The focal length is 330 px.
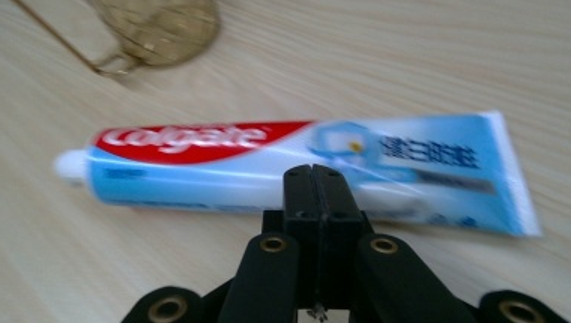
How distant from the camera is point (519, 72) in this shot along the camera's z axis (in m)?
0.18

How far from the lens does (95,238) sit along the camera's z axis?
16.1 centimetres

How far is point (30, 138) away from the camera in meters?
0.20

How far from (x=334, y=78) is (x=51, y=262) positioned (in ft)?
0.59

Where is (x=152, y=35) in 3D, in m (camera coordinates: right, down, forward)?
(-0.082, -0.078, 0.200)

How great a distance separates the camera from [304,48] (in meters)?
0.21

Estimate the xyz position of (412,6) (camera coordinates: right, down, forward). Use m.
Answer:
(0.083, -0.101, 0.216)

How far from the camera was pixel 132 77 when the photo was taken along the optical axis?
0.725 feet

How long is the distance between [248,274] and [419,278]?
31 mm

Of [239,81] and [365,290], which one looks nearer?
[365,290]

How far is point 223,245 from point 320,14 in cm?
16.8

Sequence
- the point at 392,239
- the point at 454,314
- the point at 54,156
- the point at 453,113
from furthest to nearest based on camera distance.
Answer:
the point at 54,156 → the point at 453,113 → the point at 392,239 → the point at 454,314

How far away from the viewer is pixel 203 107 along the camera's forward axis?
19.7cm

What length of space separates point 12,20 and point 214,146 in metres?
0.28

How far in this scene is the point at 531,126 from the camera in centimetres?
15.9

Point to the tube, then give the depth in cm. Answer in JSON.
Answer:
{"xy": [259, 173], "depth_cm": 12.4}

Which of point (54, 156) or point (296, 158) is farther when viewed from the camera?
point (54, 156)

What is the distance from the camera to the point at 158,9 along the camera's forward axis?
0.620 ft
